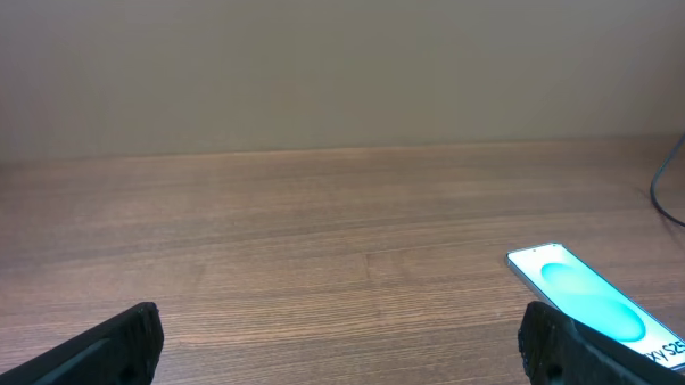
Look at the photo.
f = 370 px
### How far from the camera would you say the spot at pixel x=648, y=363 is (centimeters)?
6.2 cm

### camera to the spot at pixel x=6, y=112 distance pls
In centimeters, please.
54.2 cm

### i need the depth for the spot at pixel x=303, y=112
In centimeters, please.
59.7 cm

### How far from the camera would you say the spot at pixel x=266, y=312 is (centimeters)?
31.9 cm

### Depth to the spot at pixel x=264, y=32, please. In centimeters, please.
53.3 cm

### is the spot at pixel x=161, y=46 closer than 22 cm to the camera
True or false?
False

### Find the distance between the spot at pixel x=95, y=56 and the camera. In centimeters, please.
52.0 cm

